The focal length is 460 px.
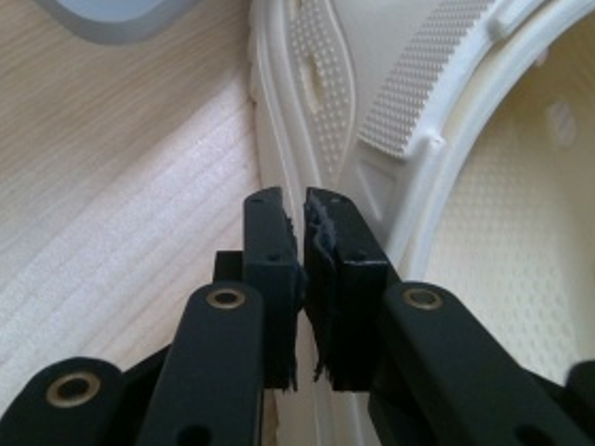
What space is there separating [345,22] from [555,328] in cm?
13.3

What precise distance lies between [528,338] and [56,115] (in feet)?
0.594

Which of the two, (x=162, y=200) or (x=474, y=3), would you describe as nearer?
(x=474, y=3)

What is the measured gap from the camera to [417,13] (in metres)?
0.110

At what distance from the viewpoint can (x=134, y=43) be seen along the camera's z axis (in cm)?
16.3

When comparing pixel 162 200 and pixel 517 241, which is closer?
pixel 162 200

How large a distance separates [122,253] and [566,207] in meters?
0.163

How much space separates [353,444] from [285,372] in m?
0.024

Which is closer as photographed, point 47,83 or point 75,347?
point 75,347

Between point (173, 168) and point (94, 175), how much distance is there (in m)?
0.026

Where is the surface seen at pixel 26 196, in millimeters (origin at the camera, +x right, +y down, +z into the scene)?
(-85, -8, 136)

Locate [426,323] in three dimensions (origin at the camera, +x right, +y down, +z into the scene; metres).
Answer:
(0.019, 0.015, 0.070)

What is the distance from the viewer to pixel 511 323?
6.80 inches

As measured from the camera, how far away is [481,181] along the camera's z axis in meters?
0.184

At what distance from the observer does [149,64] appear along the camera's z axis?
0.531 feet

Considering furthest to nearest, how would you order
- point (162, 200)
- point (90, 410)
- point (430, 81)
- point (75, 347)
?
point (162, 200)
point (75, 347)
point (430, 81)
point (90, 410)

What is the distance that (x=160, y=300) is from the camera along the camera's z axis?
0.457 feet

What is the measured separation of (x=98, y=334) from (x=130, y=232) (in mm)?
33

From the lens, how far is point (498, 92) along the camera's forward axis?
0.096 m

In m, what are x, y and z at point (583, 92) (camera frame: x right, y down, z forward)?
(0.101, -0.047, 0.175)

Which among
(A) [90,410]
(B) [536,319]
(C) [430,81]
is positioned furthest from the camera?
(B) [536,319]

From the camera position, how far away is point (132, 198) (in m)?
0.146

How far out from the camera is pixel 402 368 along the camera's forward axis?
0.224 ft
